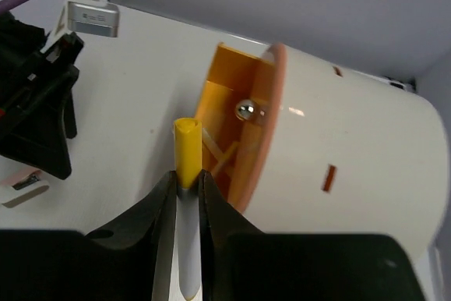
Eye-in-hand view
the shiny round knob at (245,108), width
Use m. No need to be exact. 0.02 m.
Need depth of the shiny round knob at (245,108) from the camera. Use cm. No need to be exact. 30 cm.
